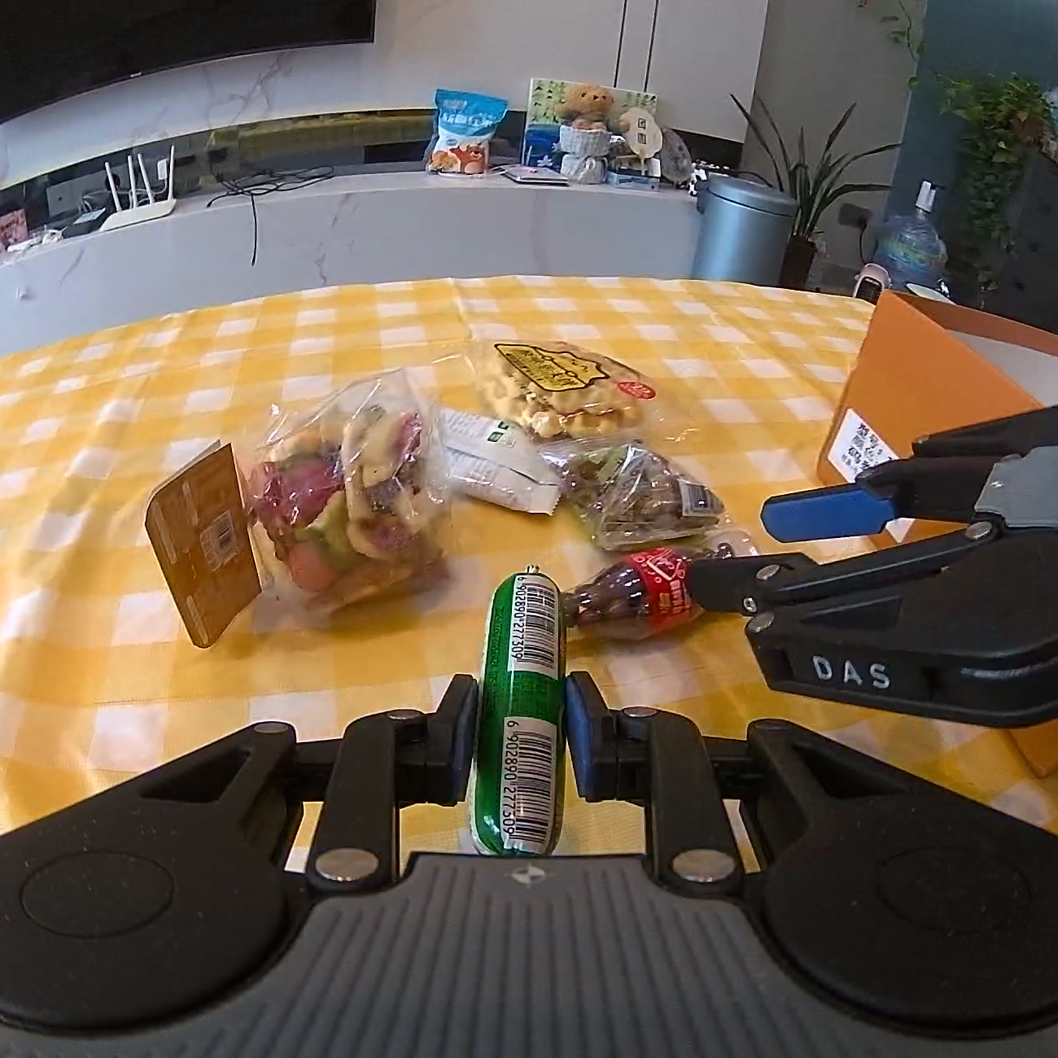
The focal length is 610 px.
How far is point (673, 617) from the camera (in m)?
0.204
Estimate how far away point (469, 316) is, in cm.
41.5
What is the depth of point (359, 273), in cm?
131.8
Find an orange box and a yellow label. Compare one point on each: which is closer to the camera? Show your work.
Orange box: at (937, 365), depth ~ 21.3 cm
Yellow label: at (553, 369), depth ~ 29.7 cm
Depths: 21.3 < 29.7
Answer: orange box
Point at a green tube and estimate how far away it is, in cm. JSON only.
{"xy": [517, 780], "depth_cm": 12.2}
